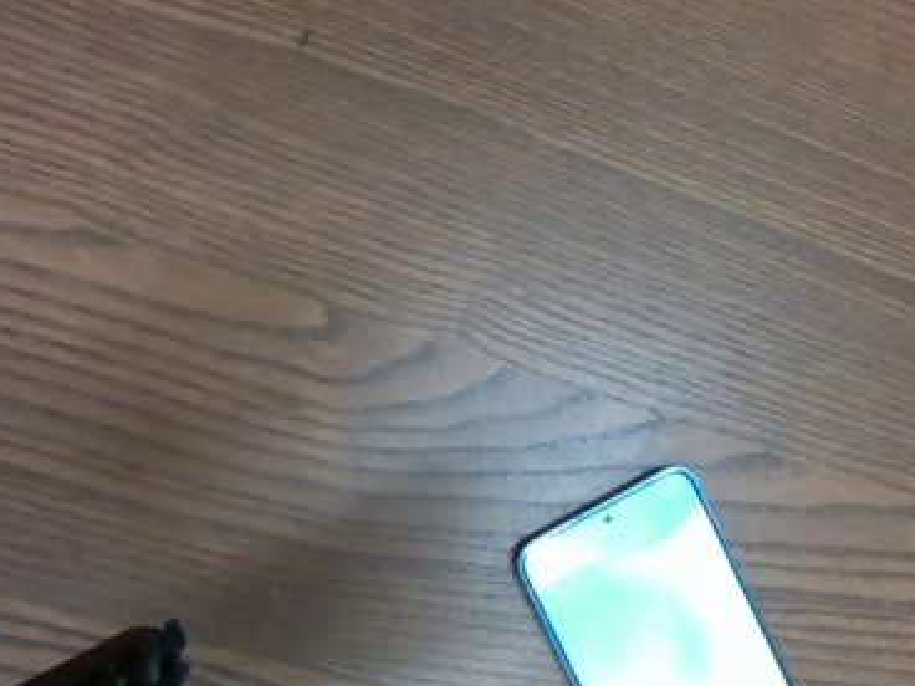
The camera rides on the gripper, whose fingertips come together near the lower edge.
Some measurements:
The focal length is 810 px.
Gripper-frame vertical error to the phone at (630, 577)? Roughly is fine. down: 120 mm
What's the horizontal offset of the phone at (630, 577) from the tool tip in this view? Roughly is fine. right: 23 mm
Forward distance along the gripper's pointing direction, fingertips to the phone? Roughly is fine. around 166 mm
